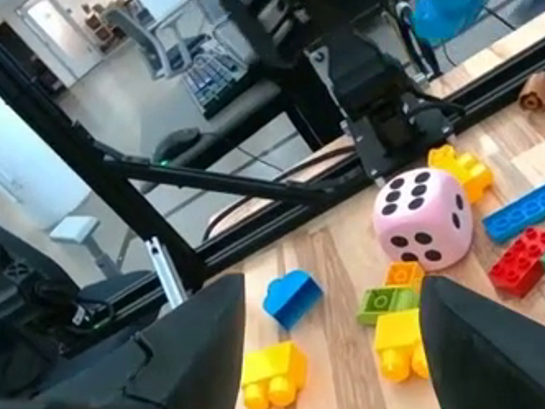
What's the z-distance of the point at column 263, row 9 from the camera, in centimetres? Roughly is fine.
27 centimetres.
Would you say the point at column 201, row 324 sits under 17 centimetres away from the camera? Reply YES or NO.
YES.
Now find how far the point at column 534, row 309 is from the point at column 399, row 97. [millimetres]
337 millimetres.
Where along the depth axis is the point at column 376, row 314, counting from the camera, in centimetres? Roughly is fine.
53 centimetres.
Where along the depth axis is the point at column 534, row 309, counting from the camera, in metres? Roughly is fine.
0.45 metres.
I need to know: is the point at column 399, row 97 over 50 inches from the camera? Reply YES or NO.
NO.
